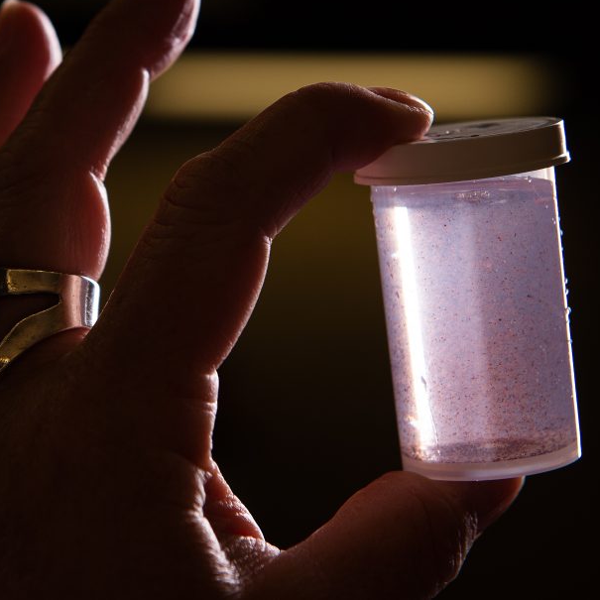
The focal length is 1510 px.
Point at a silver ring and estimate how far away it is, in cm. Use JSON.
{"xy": [33, 323], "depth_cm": 26.7}
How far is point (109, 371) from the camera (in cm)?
24.1
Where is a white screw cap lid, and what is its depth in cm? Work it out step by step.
Location: (470, 153)
Edges: (355, 172), (563, 137)
Size in the image = √((563 - 355)² + (172 - 137)²) = 211 px
Actual size ≈ 3.5 cm
Depth = focal length · actual size / size in the image = 1510 · 3.5 / 211 = 25.0 cm
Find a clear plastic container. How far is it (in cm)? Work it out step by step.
Location: (477, 299)
Edges: (465, 125), (490, 478)
Size in the image = √((490 - 465)² + (478 - 125)²) = 354 px
Actual size ≈ 6.0 cm
Depth = focal length · actual size / size in the image = 1510 · 6.0 / 354 = 25.6 cm
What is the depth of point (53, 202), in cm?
27.7
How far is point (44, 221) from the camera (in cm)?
27.6
